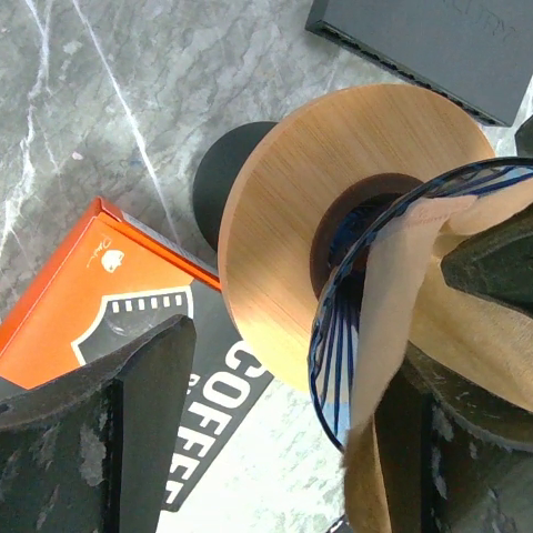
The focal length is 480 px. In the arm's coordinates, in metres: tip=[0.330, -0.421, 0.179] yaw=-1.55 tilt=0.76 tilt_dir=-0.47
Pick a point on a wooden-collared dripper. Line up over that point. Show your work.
Wooden-collared dripper: at (284, 222)
Spot straight below the gripper: (260, 309)
Offset right in the image ≈ 0.009 m
Offset up in the image ≈ 0.030 m
Image right, in the arm's axes = (cos(yaw), sin(yaw)) = (cos(-1.55), sin(-1.55)) = (0.021, -1.000)
Image up, in the arm's axes = (-sin(yaw), cos(yaw)) = (1.000, 0.021)
Move = offset right × image right + offset up × image up = 0.009 × (0.021, -1.000) + 0.030 × (1.000, 0.021) = (0.030, -0.008) m
Target = tip + move = (0.330, -0.421) + (0.030, -0.008) = (0.360, -0.429) m
Distance to move = √(0.030² + (-0.008)²) = 0.031 m
Lined up before the move (within 0.02 m)? 0.031 ≥ 0.02, so no
